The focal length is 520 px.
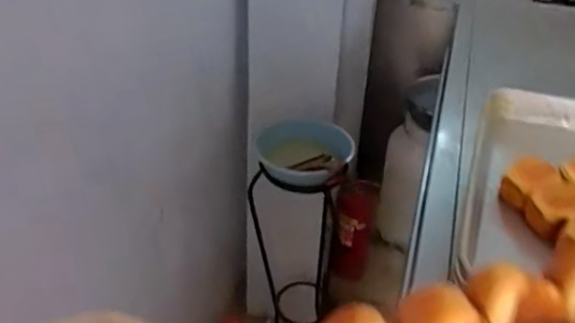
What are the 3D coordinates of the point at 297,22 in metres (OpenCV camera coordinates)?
(0.030, -0.392, 1.466)

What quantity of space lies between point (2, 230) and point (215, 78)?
0.920m

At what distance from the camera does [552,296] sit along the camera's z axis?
0.306 metres

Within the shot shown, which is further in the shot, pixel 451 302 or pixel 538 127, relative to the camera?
pixel 538 127

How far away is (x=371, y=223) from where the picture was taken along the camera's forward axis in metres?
1.786

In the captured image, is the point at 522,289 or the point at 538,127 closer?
the point at 522,289

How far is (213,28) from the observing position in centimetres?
157.1

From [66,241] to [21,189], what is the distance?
14.4cm

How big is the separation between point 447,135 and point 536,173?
38.3 cm

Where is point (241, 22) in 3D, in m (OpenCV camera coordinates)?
(-0.135, -0.413, 1.549)

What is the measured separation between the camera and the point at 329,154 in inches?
50.93

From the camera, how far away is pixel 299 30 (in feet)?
4.829

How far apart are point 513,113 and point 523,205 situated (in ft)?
0.634

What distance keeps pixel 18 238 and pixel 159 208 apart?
0.293m

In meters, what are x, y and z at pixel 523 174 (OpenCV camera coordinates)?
(0.266, 0.014, 0.581)

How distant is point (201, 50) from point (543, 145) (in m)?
1.152

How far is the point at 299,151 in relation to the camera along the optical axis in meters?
1.309

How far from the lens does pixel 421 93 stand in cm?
180.2

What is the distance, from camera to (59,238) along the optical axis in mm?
962

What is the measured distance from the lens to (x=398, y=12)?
1911mm
